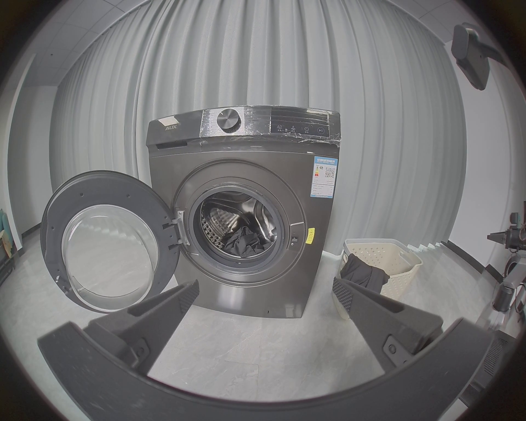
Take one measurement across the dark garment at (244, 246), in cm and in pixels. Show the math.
Real span: about 12.2 cm
Opposite edges: (238, 256), (255, 233)
Span in the image = sqrt((255 - 238)^2 + (256 - 233)^2) = 29 px
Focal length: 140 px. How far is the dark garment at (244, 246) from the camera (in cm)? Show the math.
Distance = focal length * real span / span in the image = 140 * 12.2 / 29 = 58.9 cm
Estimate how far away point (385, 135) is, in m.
0.739
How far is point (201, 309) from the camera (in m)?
0.606
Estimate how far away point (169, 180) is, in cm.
40.4
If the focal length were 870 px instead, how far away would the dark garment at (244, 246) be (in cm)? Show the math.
Distance = focal length * real span / span in the image = 870 * 12.2 / 29 = 366.0 cm
